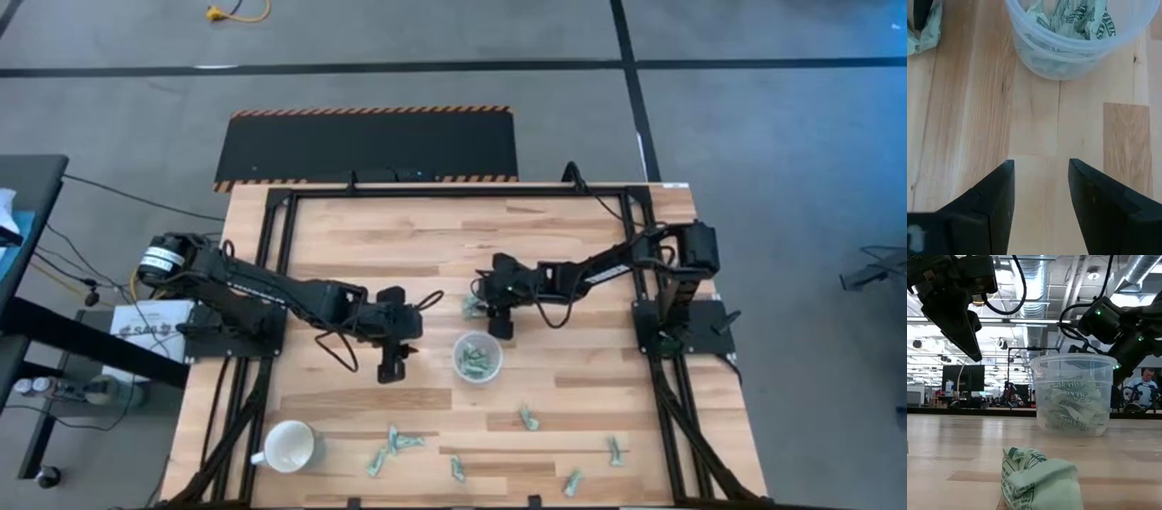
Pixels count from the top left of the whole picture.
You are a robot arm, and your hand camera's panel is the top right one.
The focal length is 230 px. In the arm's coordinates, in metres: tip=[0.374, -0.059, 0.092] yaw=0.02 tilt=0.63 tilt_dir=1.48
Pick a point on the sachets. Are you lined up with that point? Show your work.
Sachets: at (908, 35)
Where the gripper would land, going straight down: (1026, 181)
Gap right in the image ≈ -0.108 m
Gap up in the image ≈ 0.127 m
Image right, in the arm's axes = (cos(yaw), sin(yaw)) = (cos(0.02), sin(0.02)) = (1.000, 0.020)
Image up, in the arm's axes = (-sin(yaw), cos(yaw)) = (-0.020, 1.000)
Move = gap right × image right + gap up × image up = -0.108 × (1.000, 0.020) + 0.127 × (-0.020, 1.000) = (-0.111, 0.125) m
Target = tip + move = (0.374, -0.059) + (-0.111, 0.125) = (0.263, 0.066) m
Length of the move = √((-0.111)² + 0.125²) = 0.167 m
Lined up (within 0.02 m)? 0.167 ≥ 0.02, so no
